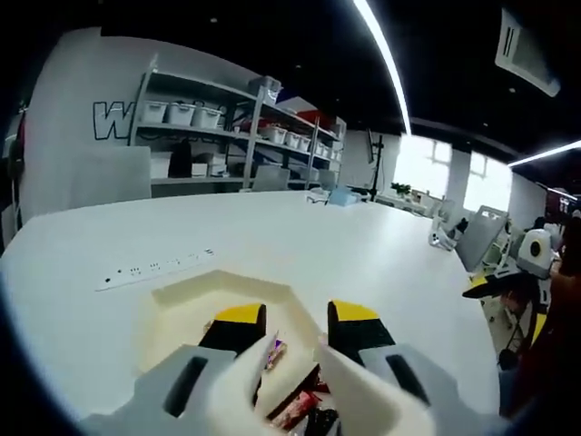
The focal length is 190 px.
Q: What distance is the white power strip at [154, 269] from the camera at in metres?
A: 0.26 m
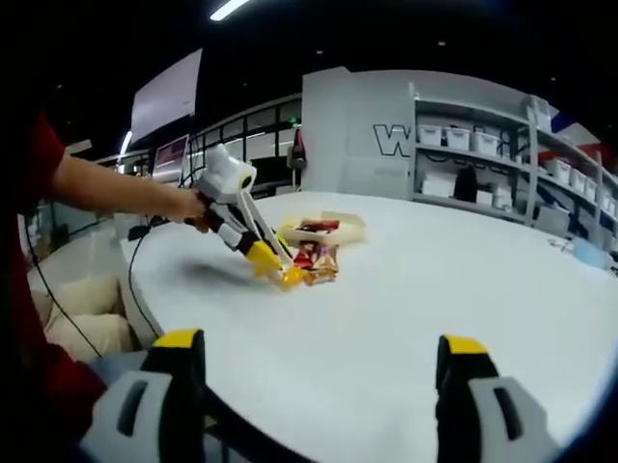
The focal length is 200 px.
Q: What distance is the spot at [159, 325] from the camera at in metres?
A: 0.17 m
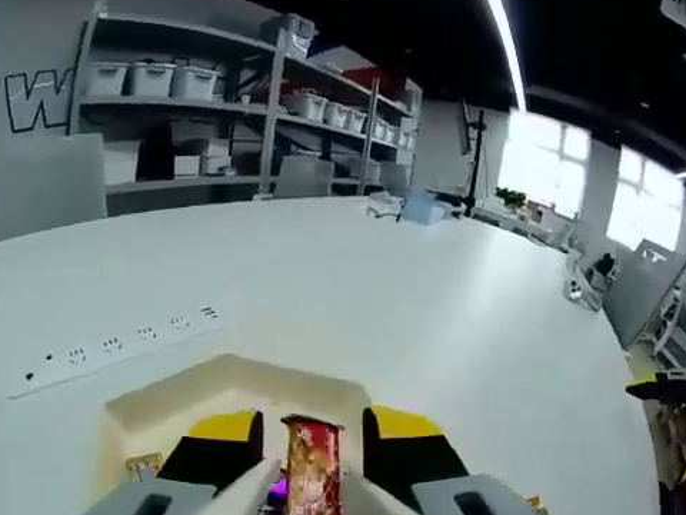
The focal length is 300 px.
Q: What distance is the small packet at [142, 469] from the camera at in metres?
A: 0.11 m
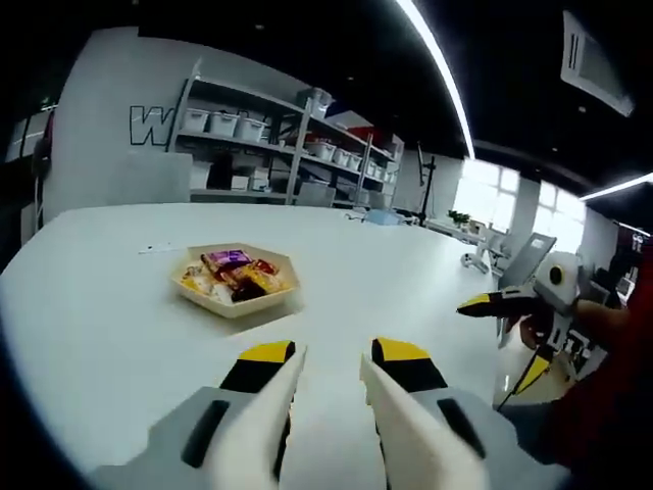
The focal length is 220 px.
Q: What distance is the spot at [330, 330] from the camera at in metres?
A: 0.26 m
